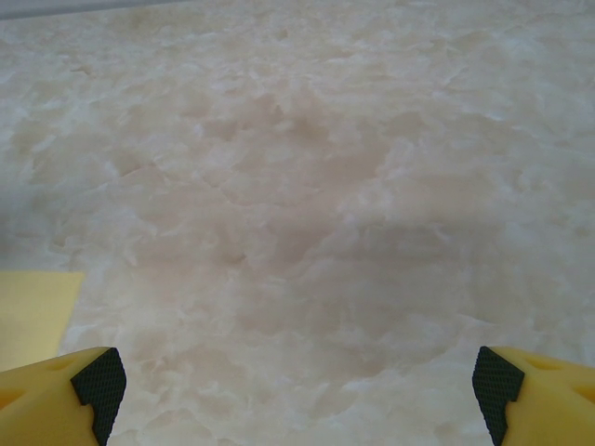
Prompt: The yellow paper sheet seen at 38,299 is on the left or the right of the end effector? Tell me briefly.
Response: Left, as far as I can tell.

Prompt: How far off is the yellow paper sheet seen at 38,299 from whoever took this picture (millimeters)? Answer in a sentence.
Response: It's about 274 millimeters away.

